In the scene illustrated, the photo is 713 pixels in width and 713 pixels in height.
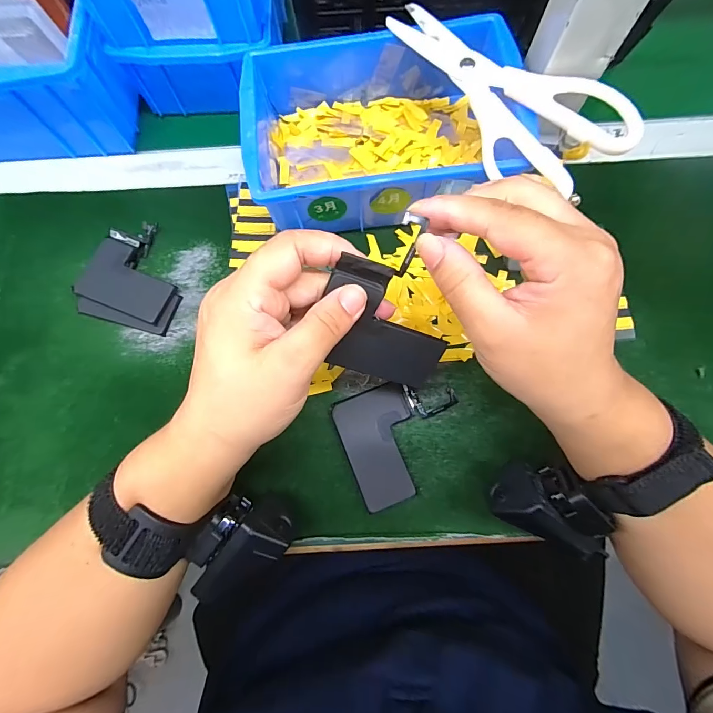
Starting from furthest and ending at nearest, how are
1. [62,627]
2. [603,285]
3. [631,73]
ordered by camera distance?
[631,73]
[62,627]
[603,285]

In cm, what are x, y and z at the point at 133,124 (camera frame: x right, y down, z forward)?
(-20.3, -21.2, 33.5)

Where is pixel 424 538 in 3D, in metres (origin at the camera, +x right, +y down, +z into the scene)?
(0.045, 0.121, 0.243)

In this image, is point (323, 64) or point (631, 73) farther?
point (631, 73)

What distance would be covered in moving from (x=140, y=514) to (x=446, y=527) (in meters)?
0.182

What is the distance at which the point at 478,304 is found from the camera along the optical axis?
15.5 centimetres

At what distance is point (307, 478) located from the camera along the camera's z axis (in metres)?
0.257

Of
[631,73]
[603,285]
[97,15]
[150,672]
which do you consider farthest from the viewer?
[631,73]

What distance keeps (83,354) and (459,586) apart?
0.375 meters

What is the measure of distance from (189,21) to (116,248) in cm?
17.7

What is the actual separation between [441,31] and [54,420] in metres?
0.402

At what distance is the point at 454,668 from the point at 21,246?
1.471 ft

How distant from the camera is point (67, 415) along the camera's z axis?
273mm

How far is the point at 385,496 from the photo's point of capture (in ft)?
0.797

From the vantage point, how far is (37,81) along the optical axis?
26.3 centimetres

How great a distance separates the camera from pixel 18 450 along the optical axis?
0.878ft

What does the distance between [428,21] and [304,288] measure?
242mm

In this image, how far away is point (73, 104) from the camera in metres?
0.286

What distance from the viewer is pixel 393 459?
249 millimetres

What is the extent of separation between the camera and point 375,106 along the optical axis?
0.316 metres

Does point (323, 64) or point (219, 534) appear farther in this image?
point (323, 64)

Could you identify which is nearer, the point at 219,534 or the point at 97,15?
the point at 219,534

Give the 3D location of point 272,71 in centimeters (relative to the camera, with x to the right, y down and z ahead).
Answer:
(-6.7, -22.7, 29.2)
